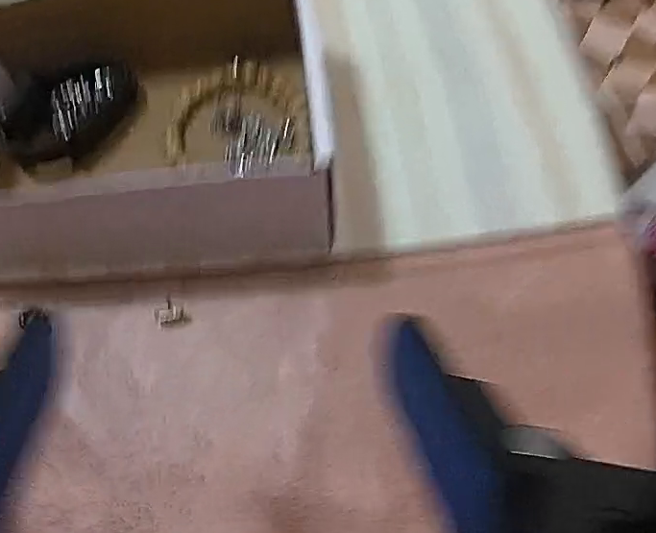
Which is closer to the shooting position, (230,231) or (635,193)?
(230,231)

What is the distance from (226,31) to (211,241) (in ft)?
0.382

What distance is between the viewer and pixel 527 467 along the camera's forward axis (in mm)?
79

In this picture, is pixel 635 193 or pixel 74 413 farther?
pixel 635 193

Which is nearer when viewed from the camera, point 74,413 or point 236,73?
point 74,413

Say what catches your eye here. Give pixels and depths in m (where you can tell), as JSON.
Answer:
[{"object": "small ring", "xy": [32, 315]}, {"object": "open white cardboard box", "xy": [131, 214], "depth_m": 0.212}, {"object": "silver chain", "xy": [73, 109]}, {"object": "pink mat", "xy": [227, 430], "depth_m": 0.231}, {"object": "small earring", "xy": [171, 312], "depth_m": 0.250}]

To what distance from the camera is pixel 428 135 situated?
0.917ft

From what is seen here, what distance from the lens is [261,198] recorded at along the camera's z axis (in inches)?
8.28

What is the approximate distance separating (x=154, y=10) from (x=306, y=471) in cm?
22.2

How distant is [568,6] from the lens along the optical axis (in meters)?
0.629

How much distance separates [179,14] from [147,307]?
0.144 meters

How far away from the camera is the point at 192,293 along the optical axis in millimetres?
253

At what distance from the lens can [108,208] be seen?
20.6 cm

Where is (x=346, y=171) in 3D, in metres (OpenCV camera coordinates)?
(0.009, -0.044, 0.273)

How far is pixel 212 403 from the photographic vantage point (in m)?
0.235

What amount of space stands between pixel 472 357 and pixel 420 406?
14.5cm

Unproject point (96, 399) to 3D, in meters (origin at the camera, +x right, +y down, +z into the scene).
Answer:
(-0.096, 0.059, 0.235)

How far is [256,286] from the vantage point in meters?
0.254
